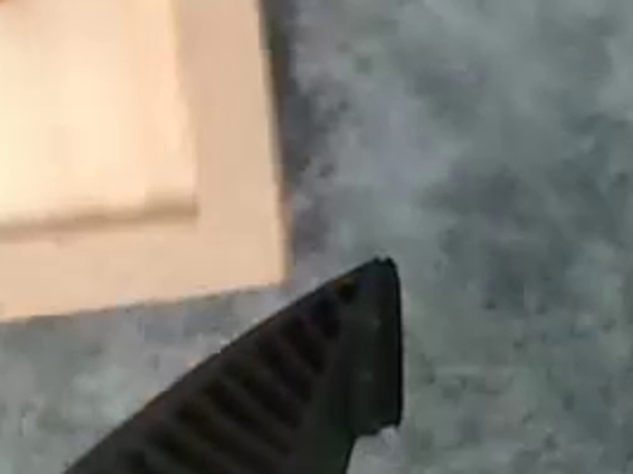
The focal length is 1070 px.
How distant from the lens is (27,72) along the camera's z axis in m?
0.146

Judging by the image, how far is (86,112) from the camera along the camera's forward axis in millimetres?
146

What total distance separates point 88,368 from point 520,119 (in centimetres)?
6.8

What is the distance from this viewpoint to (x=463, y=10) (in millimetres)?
145

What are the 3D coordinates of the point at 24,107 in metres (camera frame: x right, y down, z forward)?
(-0.038, -0.017, 0.147)

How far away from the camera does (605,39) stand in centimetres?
14.5

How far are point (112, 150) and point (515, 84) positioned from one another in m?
0.055

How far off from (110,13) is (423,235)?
5.2cm

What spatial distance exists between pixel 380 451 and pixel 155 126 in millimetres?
55

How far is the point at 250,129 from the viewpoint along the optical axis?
139 mm

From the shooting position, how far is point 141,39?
0.145 meters

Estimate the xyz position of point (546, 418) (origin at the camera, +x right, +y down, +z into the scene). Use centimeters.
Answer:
(3.3, 2.6, 15.4)

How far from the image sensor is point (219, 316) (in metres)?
0.152

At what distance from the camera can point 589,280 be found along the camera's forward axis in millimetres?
151

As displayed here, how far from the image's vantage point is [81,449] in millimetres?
155

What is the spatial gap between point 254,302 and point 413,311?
2.2 cm

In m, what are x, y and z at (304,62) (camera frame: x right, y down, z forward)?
(-0.002, -0.024, 0.146)

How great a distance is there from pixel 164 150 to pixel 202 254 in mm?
16
